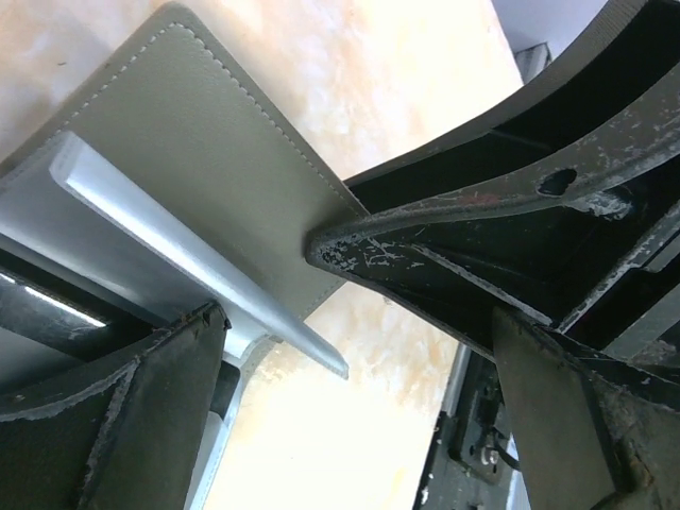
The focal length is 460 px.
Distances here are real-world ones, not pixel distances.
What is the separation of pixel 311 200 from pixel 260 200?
0.017m

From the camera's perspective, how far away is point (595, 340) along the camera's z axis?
13.3 cm

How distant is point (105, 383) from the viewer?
8.4 cm

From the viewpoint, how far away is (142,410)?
95mm

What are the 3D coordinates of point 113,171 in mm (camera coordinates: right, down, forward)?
(-45, -17, 93)

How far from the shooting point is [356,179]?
0.162 meters

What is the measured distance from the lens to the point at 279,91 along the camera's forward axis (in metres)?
0.193

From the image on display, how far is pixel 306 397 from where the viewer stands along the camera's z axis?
0.653 ft

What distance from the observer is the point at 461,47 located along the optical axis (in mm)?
326

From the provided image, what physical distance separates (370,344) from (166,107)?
158 millimetres

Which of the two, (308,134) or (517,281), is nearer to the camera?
(517,281)

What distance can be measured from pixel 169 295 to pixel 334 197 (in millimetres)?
57

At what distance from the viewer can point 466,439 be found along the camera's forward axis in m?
0.286

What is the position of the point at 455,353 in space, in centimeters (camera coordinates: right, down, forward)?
(7.6, 6.5, 30.1)

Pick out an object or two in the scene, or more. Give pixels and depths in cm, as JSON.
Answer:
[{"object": "silvery inner case", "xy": [165, 228], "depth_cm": 10.1}]

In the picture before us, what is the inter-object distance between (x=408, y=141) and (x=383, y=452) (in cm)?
17.2

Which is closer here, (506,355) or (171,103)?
(171,103)

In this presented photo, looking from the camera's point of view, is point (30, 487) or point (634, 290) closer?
point (30, 487)
